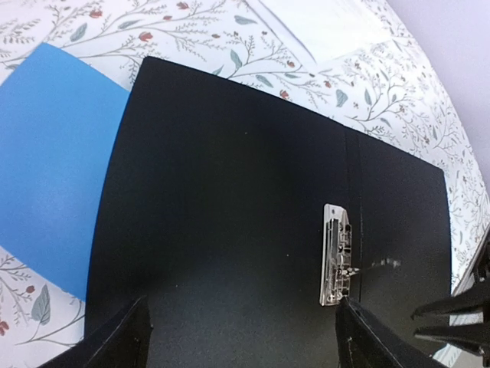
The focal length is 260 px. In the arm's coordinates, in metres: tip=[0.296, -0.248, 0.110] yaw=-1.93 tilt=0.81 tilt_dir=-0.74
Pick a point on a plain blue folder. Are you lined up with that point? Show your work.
Plain blue folder: pixel (53, 153)
Spot straight below the gripper: (195, 285)
Error right in the picture ≈ -0.118 m
Error up in the picture ≈ 0.089 m
Picture right, in the arm's axes = (cos(yaw), sin(yaw)) = (cos(-1.93), sin(-1.93)) = (-0.352, -0.936)
Picture up, in the arm's axes = (-sin(yaw), cos(yaw)) = (0.936, -0.352)
Move = error right × picture right + error up × picture up = -0.118 × (-0.352, -0.936) + 0.089 × (0.936, -0.352) = (0.125, 0.079) m
Target = tip + move = (0.296, -0.248) + (0.125, 0.079) = (0.421, -0.169) m
Distance to move = √(0.125² + 0.079²) = 0.148 m
Lined up (within 0.02 m)? 0.148 ≥ 0.02, so no
